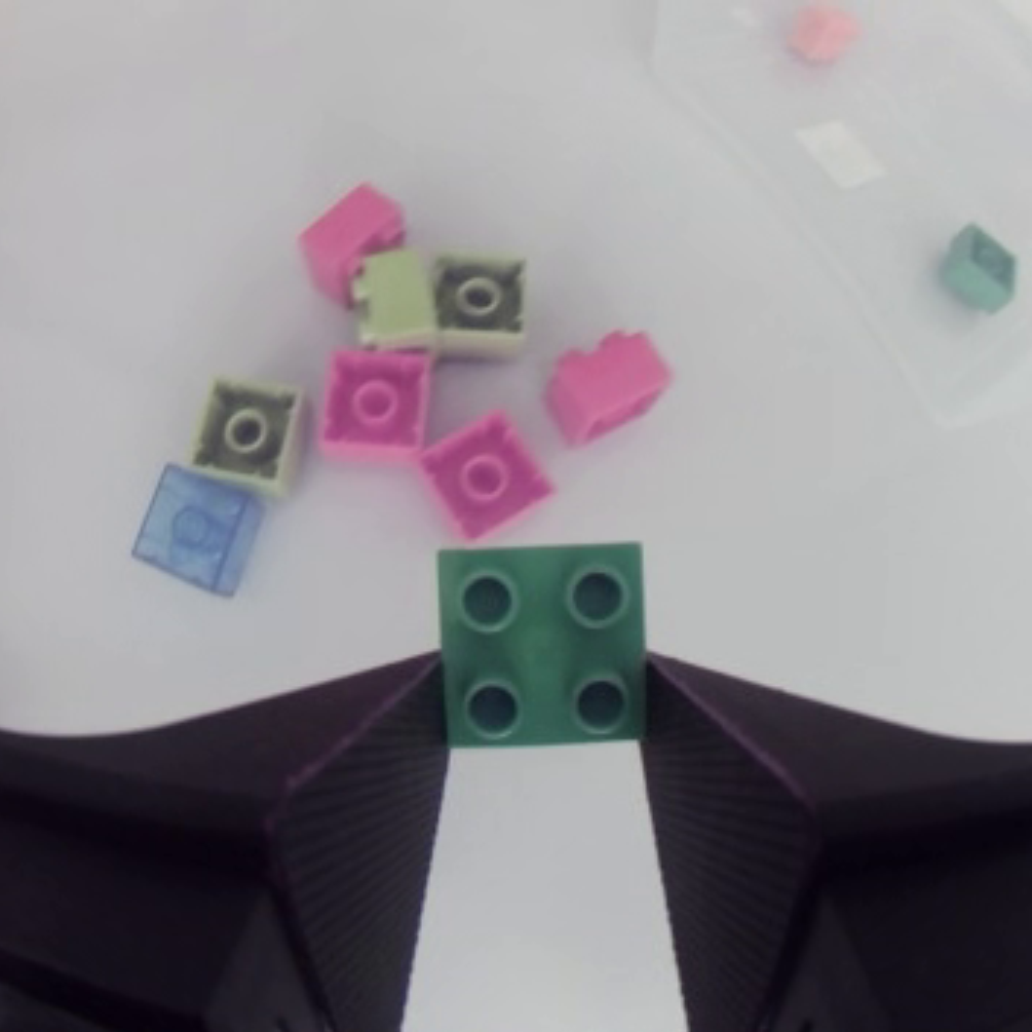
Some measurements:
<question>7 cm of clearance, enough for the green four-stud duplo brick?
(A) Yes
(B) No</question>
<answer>A</answer>
